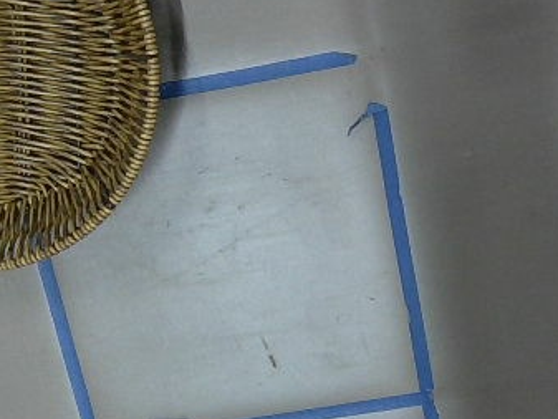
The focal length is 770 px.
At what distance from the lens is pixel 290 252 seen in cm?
51.0

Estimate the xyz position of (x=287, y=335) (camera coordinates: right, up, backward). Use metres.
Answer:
(0.006, -0.085, -0.525)

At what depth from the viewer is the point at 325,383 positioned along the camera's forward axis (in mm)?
530

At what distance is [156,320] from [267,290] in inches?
3.12

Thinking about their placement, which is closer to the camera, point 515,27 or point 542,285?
point 515,27

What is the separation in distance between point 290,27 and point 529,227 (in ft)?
0.656

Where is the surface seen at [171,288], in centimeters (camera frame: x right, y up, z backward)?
(-7.2, -5.3, -52.6)

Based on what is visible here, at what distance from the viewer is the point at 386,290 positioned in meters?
0.509

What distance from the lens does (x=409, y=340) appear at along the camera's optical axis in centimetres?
51.5

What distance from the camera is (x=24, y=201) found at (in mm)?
514

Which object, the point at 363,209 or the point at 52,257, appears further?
the point at 52,257

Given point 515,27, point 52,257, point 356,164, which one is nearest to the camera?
point 515,27

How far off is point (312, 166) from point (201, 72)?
92mm

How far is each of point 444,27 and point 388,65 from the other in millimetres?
42

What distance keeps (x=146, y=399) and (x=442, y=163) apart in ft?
0.862

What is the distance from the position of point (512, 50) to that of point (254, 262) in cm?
21.6

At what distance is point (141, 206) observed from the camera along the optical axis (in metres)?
0.514

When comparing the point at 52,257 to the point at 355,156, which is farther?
the point at 52,257

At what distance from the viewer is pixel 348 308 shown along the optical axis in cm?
51.5

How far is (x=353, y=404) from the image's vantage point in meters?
0.531

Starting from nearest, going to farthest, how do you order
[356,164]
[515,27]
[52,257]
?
[515,27] → [356,164] → [52,257]

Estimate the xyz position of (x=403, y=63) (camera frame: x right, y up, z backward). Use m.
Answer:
(0.077, 0.091, -0.471)

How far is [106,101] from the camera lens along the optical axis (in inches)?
19.37
